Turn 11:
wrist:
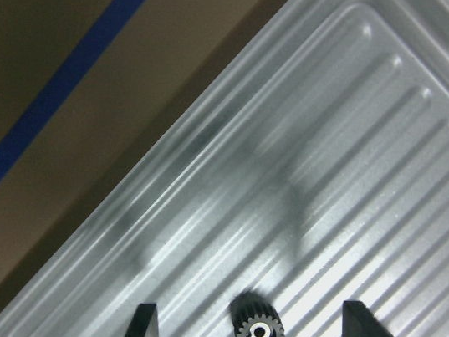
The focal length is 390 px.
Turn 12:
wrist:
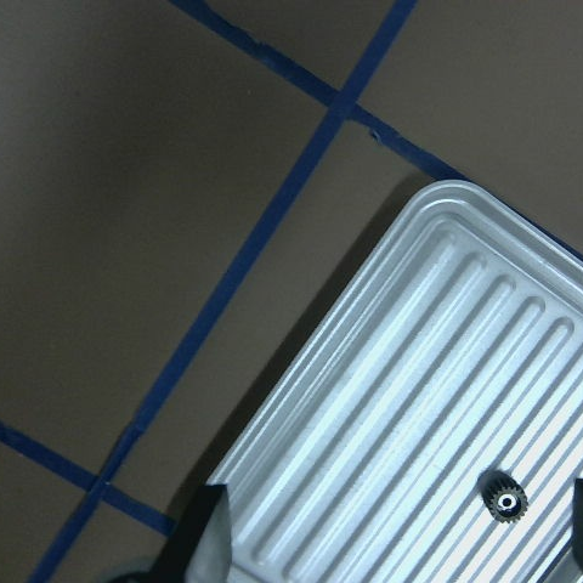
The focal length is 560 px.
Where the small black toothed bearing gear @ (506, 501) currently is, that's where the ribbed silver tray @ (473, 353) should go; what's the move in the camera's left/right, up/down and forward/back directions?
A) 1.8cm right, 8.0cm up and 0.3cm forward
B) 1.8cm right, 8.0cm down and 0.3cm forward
B
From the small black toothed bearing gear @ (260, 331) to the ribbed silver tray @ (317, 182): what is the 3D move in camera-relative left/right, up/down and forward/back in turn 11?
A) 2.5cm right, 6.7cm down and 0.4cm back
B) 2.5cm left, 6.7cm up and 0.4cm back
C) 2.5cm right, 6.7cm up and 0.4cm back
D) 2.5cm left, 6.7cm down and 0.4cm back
C
